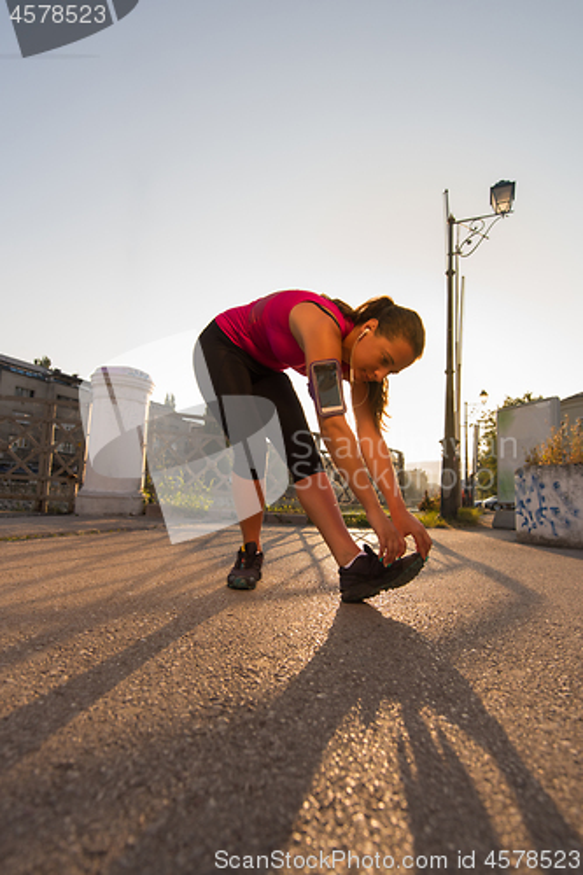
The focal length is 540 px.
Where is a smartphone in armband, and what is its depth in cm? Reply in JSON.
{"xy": [328, 387], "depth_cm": 140.6}
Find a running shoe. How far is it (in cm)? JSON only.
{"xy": [377, 574], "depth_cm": 144.3}
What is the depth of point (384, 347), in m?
1.52
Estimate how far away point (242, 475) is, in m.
1.82
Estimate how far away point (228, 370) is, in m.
1.77
